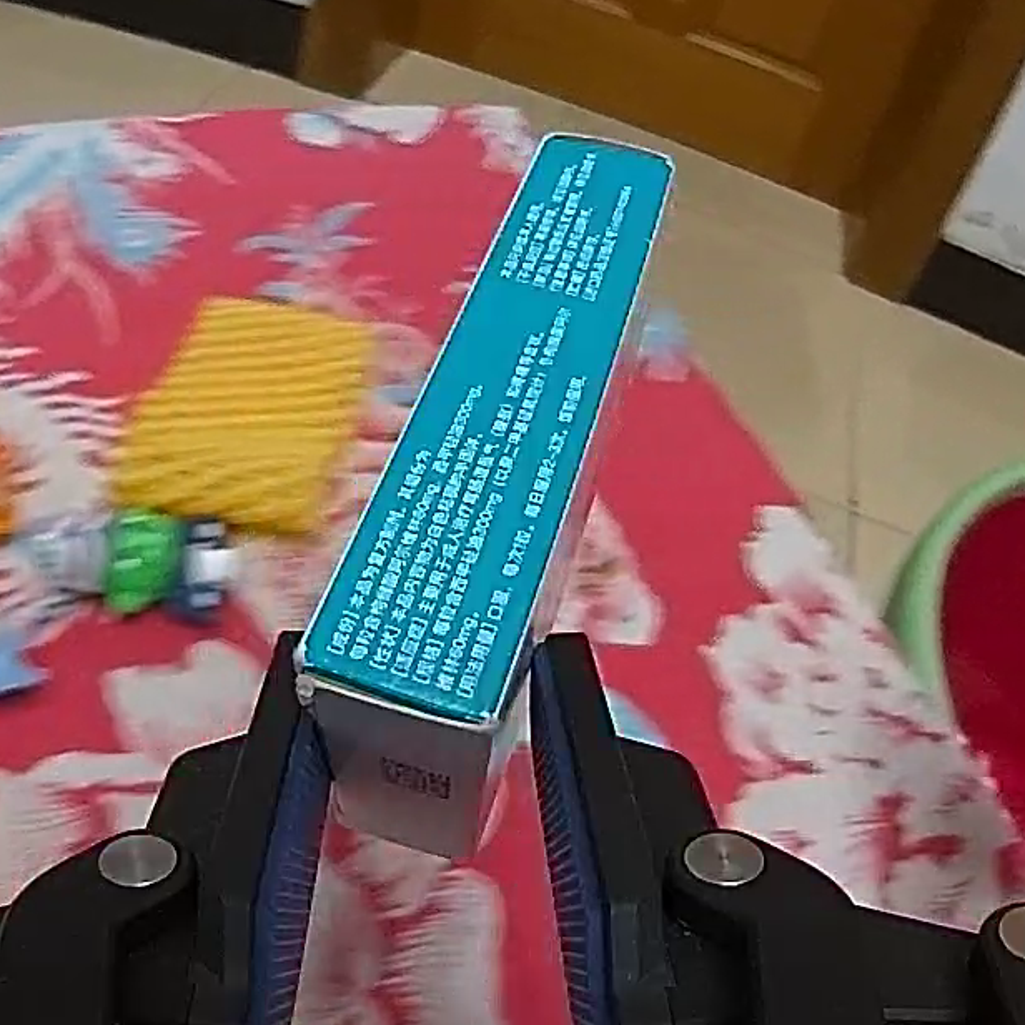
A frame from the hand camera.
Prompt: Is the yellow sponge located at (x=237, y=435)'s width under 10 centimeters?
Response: Yep

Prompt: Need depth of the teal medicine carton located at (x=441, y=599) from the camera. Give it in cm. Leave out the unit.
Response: 9.6

